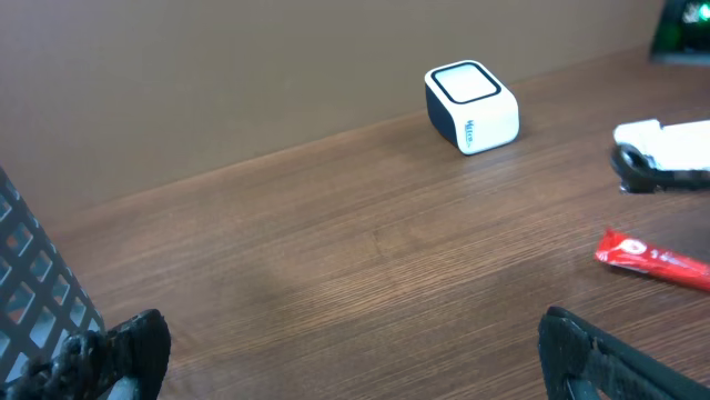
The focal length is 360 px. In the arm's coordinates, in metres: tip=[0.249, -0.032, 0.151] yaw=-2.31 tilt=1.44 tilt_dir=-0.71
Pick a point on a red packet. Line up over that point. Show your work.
Red packet: pixel (625, 251)
Spot straight below the gripper: below the image
Gap right in the image ≈ 0.185 m
Gap up in the image ≈ 0.151 m
Image right, in the arm's axes = (cos(yaw), sin(yaw)) = (cos(-2.31), sin(-2.31)) = (-0.674, -0.739)
Image up, in the arm's axes = (-sin(yaw), cos(yaw)) = (0.739, -0.674)
Move = gap right * image right + gap up * image up = 0.185 * (-0.674, -0.739) + 0.151 * (0.739, -0.674) = (-0.013, -0.238) m
Target = tip + move = (0.249, -0.032) + (-0.013, -0.238) = (0.236, -0.270) m
Distance to move = sqrt((-0.013)^2 + (-0.238)^2) = 0.238 m
Lined up already (within 0.02 m)? 0.238 >= 0.02, so no
